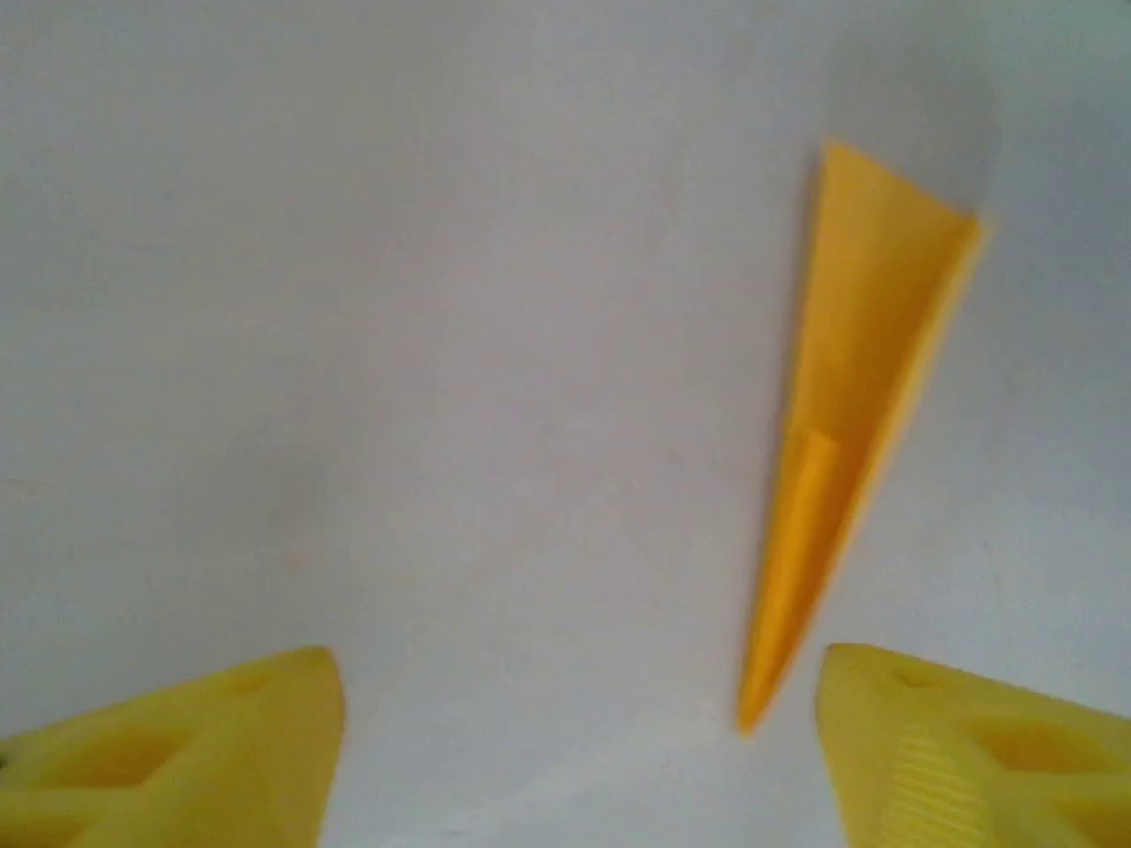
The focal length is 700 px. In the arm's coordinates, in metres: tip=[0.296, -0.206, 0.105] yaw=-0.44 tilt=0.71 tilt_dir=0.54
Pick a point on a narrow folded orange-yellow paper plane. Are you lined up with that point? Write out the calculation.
Narrow folded orange-yellow paper plane: pixel (849, 440)
Going straight down, the gripper lands at: (422, 603)
Offset right in the picture ≈ 0.138 m
Offset up in the picture ≈ 0.045 m
Picture right, in the arm's axes = (cos(yaw), sin(yaw)) = (cos(-0.44), sin(-0.44)) = (0.905, -0.426)
Picture up, in the arm's axes = (-sin(yaw), cos(yaw)) = (0.426, 0.905)
Move = offset right · picture right + offset up · picture up = 0.138 · (0.905, -0.426) + 0.045 · (0.426, 0.905) = (0.144, -0.018) m
Goal = tip + move = (0.296, -0.206) + (0.144, -0.018) = (0.440, -0.224) m
Length of the move = √(0.144² + (-0.018)²) = 0.145 m
Lined up (within 0.02 m)? 0.145 ≥ 0.02, so no
